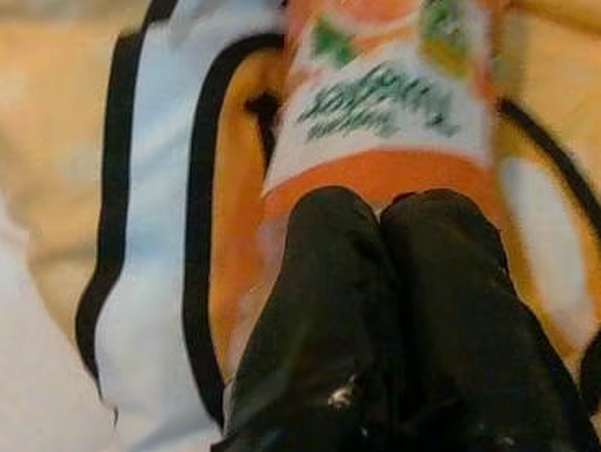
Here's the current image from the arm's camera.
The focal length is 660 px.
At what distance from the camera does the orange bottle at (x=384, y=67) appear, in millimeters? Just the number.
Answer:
140
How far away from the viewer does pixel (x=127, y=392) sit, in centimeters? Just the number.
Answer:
15.1
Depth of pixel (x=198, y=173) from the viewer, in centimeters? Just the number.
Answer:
15.7
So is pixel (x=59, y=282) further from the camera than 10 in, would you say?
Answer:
no
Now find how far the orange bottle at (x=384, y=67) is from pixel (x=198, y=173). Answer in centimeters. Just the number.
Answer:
5.0
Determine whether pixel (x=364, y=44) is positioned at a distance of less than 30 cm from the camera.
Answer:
yes
